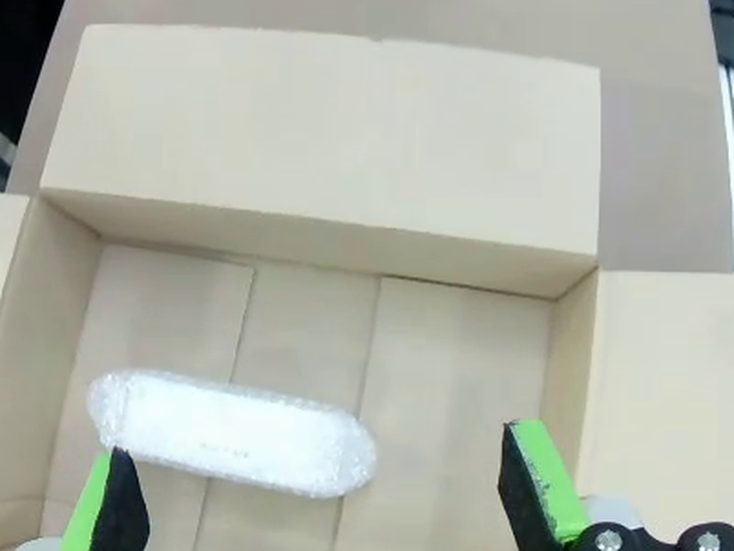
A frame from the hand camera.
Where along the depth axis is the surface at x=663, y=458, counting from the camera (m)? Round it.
Looks like 0.32 metres.
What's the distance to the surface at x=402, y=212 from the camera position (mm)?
369 millimetres, roughly.
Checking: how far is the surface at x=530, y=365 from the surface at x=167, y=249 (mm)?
Roughly 274 millimetres in a straight line.
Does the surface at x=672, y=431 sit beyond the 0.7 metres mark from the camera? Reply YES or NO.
NO.
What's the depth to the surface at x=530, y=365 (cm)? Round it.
The camera is 45 centimetres from the surface at x=530, y=365.
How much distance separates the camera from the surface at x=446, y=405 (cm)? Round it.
That's 44 centimetres.
